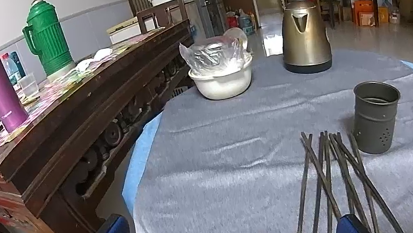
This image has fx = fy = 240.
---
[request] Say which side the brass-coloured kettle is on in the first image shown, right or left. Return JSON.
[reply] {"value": "right"}
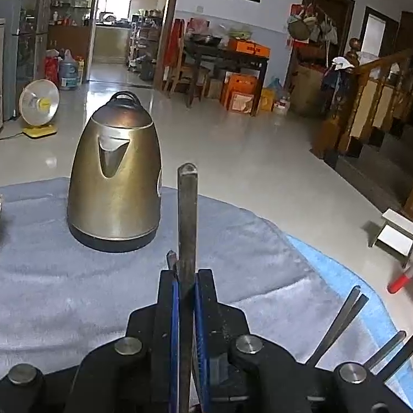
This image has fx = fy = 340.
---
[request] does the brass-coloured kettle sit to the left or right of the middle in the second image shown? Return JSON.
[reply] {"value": "left"}
